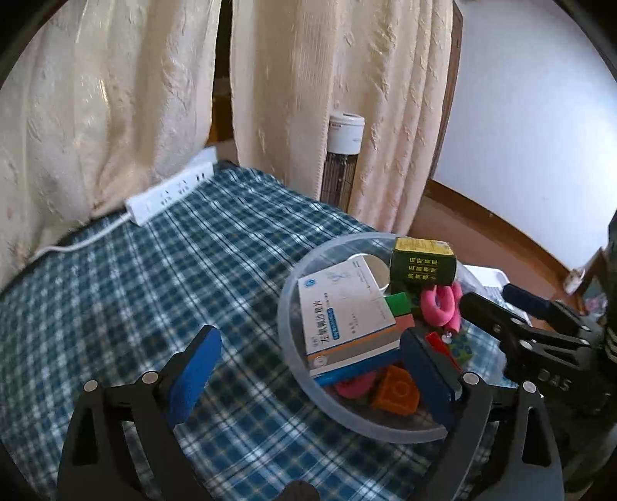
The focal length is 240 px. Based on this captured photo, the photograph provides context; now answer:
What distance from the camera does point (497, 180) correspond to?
66.56 inches

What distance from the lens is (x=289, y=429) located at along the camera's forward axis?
0.474 ft

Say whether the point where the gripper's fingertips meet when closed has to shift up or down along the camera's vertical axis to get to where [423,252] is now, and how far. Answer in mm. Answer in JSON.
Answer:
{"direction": "up", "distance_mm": 43}

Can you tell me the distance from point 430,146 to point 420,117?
186 millimetres

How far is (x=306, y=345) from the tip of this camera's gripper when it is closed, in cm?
3.3

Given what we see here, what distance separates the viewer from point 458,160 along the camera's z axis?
1.893m

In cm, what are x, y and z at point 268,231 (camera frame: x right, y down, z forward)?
(-5.5, -4.1, 31.6)

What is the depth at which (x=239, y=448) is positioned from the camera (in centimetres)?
12.8

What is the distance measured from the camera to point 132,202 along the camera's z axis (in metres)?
0.290

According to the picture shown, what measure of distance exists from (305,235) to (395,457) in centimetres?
26.9

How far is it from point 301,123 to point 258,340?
1.454 feet

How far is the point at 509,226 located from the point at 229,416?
8.917 feet

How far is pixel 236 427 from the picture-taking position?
0.461ft

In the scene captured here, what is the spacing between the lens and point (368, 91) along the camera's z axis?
24.39 inches

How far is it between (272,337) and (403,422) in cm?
13.6

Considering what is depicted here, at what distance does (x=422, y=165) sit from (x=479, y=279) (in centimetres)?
94.2

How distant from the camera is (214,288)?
0.774ft

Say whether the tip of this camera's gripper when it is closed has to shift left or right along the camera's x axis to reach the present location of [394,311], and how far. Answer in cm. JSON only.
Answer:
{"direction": "right", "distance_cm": 6.9}

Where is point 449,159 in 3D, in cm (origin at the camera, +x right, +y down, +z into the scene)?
(141.9, -103.4, 195.6)

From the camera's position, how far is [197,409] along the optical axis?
14.6 cm

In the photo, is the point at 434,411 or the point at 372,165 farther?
the point at 372,165

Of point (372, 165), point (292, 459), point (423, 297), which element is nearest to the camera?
point (292, 459)

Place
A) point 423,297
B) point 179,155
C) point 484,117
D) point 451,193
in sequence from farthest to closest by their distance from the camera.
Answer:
point 451,193 → point 484,117 → point 179,155 → point 423,297

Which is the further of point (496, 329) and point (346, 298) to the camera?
point (346, 298)

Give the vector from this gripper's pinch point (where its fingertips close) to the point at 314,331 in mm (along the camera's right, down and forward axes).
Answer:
(4, 15, 32)

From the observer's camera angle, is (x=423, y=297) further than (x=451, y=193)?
No

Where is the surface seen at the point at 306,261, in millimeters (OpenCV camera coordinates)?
(-3, 0, 233)
